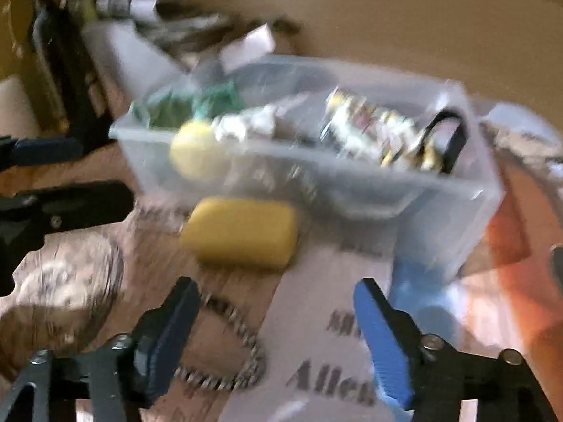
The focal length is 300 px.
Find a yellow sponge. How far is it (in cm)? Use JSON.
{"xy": [225, 232], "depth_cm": 16.7}
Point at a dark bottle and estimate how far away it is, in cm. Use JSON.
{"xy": [71, 81], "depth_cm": 27.1}
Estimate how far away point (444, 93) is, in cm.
22.4
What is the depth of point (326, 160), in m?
0.143
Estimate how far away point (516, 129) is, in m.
0.277
